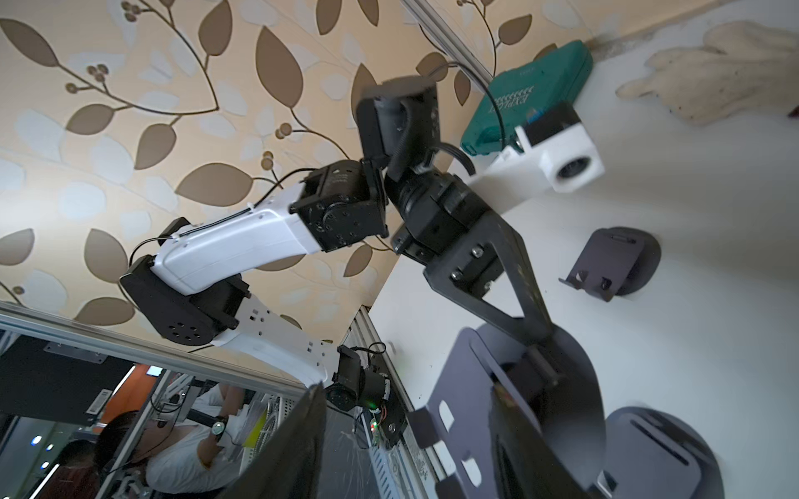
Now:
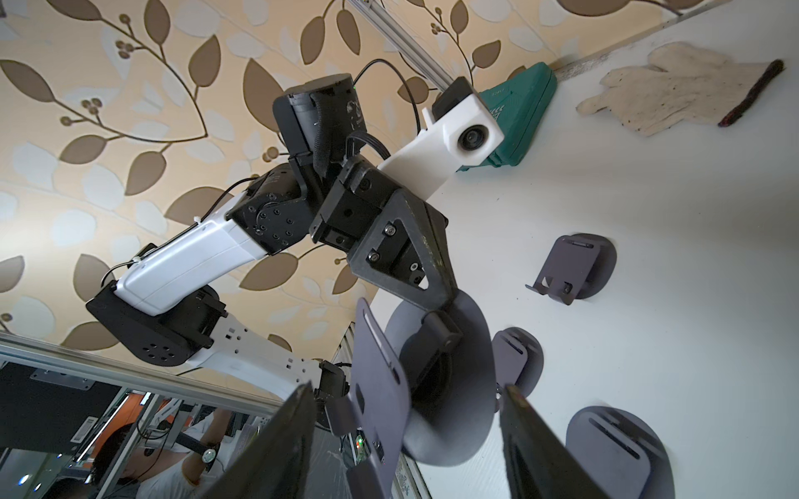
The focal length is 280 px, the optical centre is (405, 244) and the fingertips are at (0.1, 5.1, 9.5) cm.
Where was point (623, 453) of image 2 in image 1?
[669, 458]
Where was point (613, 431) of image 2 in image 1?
[657, 434]
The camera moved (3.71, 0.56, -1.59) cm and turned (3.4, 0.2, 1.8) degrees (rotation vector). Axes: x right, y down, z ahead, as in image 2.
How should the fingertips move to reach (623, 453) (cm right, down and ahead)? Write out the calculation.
Match in image 1: (669, 458)
Lens distortion: small
Without the rotation = (669, 458) rotated by (-3.4, -0.2, -1.8) degrees = (687, 476)
Shift in x = 687 - 623 = 64 px
Pixels from centre = 687 - 405 = 282 px
Depth = (focal length * move right - pixels from centre * move ahead) / shift = (280 * 3.71 - 282 * (-1.59)) / 64 = (1038.8 - (-448.38)) / 64 = 1487.18 / 64 = 23.2 cm
Right of the camera: about 18.0 cm
Down from the camera: about 16.2 cm
Offset = (right, down, depth) - fingertips = (18.0, 16.2, 23.2) - (0.1, 5.1, 9.5) = (17.9, 11.1, 13.7) cm
If I closed now, would that point be between the fingertips? no
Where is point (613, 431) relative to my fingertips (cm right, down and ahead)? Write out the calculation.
Match in image 1: (657, 434)
Lens distortion: small
Without the rotation = (657, 434) rotated by (-3.4, -0.2, -1.8) degrees = (672, 450)
Shift in x = 672 - 613 = 59 px
Pixels from centre = 672 - 405 = 267 px
Depth = (focal length * move right - pixels from centre * move ahead) / shift = (280 * 3.71 - 267 * (-1.59)) / 59 = (1038.8 - (-424.53)) / 59 = 1463.33 / 59 = 24.8 cm
Right of the camera: about 18.4 cm
Down from the camera: about 15.5 cm
Offset = (right, down, depth) - fingertips = (18.4, 15.5, 24.8) - (0.1, 5.1, 9.5) = (18.3, 10.4, 15.3) cm
If I closed now, would that point be between the fingertips? no
